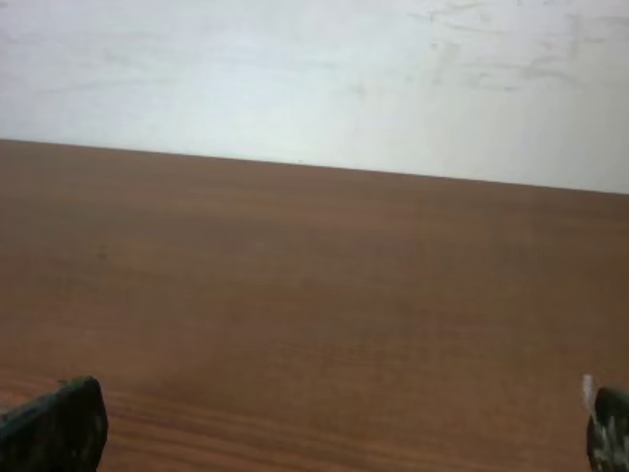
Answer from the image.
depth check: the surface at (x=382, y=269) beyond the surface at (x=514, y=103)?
No

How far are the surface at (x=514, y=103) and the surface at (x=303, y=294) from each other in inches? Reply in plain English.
I'd say 13.4 inches.

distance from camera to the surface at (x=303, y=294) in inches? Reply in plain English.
16.2 inches.

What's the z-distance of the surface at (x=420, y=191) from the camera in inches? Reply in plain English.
Close to 22.8 inches.

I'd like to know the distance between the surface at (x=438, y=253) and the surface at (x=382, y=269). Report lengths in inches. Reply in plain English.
It comes to 2.4 inches.

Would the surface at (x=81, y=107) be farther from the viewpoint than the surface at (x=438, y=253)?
Yes

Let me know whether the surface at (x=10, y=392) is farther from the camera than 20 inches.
No

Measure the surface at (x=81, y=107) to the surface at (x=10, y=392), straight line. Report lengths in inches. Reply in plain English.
I get 17.8 inches.

